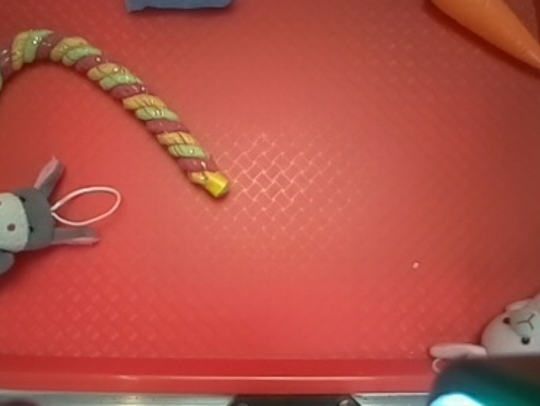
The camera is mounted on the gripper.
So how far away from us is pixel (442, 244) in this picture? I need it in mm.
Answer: About 314 millimetres
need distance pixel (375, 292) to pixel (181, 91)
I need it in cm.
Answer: About 18.1 centimetres
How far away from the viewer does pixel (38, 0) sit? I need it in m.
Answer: About 0.332 metres
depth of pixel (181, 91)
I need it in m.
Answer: About 0.322 metres
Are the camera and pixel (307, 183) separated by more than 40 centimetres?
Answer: No
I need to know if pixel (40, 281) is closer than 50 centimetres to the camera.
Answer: Yes
